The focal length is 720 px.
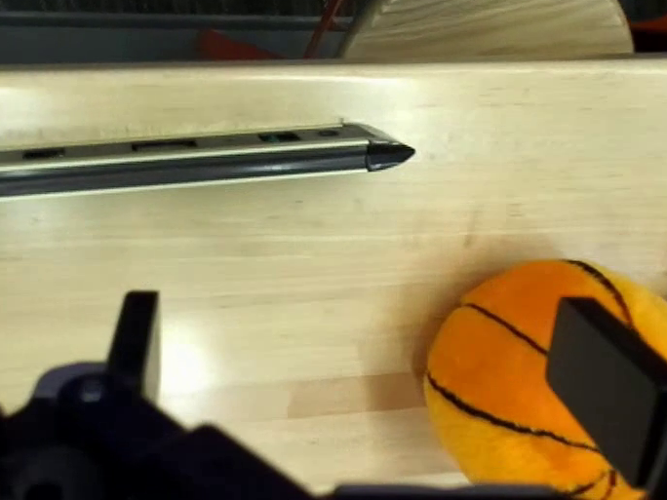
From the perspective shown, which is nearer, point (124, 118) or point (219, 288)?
point (124, 118)

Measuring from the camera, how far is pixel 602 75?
0.417 m

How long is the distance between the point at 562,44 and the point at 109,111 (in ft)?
1.820

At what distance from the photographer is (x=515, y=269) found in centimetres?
40.8

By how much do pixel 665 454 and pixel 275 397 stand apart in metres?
0.343

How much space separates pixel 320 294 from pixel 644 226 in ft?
0.657

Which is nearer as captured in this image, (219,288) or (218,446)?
(218,446)

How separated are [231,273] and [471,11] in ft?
1.481

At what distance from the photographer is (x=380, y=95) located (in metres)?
0.384

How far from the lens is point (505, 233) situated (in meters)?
0.435

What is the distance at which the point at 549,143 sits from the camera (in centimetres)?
42.3

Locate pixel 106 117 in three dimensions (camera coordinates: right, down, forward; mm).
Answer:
(-113, -67, 346)

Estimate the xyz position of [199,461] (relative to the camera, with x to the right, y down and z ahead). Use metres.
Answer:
(-0.017, 0.027, 0.089)

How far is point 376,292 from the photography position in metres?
0.425

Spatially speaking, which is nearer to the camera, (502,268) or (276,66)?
(276,66)

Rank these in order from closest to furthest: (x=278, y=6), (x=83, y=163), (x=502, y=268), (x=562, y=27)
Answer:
(x=83, y=163), (x=502, y=268), (x=562, y=27), (x=278, y=6)

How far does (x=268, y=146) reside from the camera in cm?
33.8

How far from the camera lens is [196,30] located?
1302mm

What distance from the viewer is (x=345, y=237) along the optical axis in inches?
16.02

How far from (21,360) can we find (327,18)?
0.956 metres

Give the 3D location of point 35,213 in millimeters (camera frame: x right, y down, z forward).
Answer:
(-153, -19, 351)

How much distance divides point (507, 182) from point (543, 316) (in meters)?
0.086

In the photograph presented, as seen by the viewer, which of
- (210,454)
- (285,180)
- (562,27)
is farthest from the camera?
(562,27)
